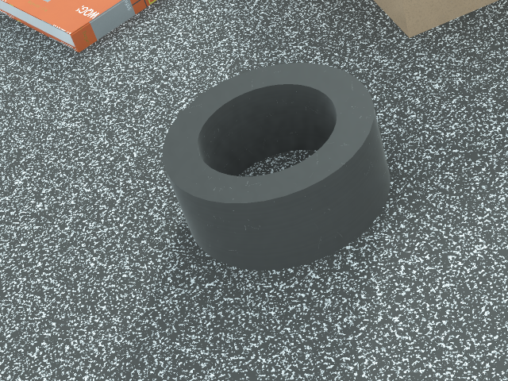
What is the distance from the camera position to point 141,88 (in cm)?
71.1

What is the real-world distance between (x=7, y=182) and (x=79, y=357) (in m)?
0.172

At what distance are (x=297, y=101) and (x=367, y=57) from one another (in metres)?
0.097

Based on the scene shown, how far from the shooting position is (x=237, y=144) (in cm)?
60.6

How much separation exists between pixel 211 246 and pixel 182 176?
0.041 m

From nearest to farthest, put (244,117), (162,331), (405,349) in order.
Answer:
1. (405,349)
2. (162,331)
3. (244,117)

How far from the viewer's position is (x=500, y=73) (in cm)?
62.3

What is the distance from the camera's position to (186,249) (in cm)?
57.9

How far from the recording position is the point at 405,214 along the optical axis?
55.6cm

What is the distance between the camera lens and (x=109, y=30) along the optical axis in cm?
77.8

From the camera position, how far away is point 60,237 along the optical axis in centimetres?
61.5

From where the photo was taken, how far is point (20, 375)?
0.541 meters

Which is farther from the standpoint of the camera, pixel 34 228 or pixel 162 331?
pixel 34 228

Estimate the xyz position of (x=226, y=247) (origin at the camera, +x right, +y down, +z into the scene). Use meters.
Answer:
(-0.014, 0.029, 0.550)

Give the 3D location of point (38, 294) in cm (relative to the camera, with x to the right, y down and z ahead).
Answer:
(-11.8, 5.7, 58.3)

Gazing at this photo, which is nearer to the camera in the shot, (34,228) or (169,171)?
(169,171)

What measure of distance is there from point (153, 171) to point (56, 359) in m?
0.144

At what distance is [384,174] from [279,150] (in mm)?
80

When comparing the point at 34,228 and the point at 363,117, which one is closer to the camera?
the point at 363,117

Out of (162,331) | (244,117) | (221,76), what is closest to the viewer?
(162,331)

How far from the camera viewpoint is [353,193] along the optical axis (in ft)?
1.760

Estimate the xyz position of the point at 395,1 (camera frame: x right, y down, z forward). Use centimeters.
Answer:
(8.9, -11.9, 67.0)

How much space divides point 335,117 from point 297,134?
4.3cm
